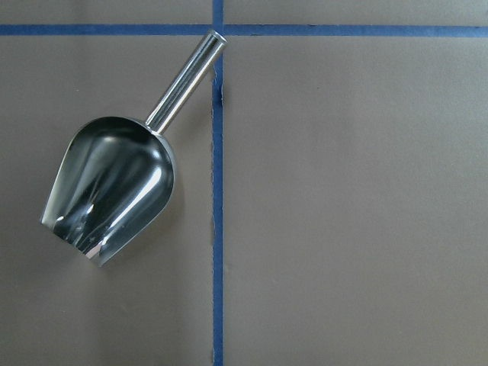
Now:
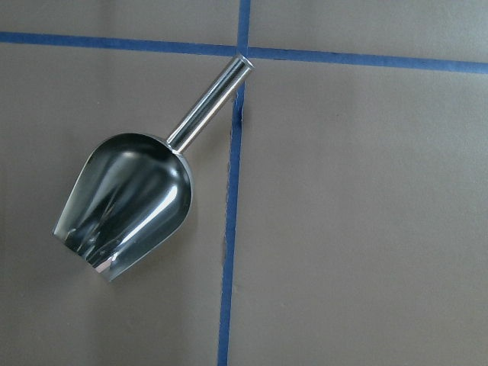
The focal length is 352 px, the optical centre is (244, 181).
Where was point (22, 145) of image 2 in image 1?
[5, 137]
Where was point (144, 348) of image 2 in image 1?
[140, 332]
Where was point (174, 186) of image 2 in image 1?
[158, 168]
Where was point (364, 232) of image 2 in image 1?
[351, 205]
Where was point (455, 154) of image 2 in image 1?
[439, 120]
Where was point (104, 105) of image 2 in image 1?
[83, 92]
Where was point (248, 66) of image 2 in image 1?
[221, 41]
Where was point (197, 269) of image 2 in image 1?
[187, 251]
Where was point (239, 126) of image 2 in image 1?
[219, 105]
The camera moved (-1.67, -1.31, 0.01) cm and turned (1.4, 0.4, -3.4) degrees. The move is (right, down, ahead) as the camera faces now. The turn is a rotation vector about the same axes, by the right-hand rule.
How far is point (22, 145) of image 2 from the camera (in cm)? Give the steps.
Match in image 1: (5, 137)
Lens distortion: small
With the camera's turn undone = (5, 137) rotated by (-1.4, -0.4, 3.4) degrees = (5, 131)
Parallax in x = 5 - 22 = -17 px
Pixels from centre = 5 - 244 = -239 px
Depth = (focal length · move right - pixels from centre · move ahead) / parallax = (352 · (-1.67) - (-239) · 0.01) / (-17) = (-587.84 - (-2.39)) / (-17) = -585.45 / (-17) = 34.4 cm
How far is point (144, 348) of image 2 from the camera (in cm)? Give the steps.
Match in image 1: (140, 332)
Lens distortion: small
With the camera's turn undone = (140, 332) rotated by (-1.4, -0.4, 3.4) degrees = (127, 336)
Parallax in x = 127 - 144 = -17 px
Pixels from centre = 127 - 244 = -117 px
Depth = (focal length · move right - pixels from centre · move ahead) / parallax = (352 · (-1.67) - (-117) · 0.01) / (-17) = (-587.84 - (-1.17)) / (-17) = -586.67 / (-17) = 34.5 cm
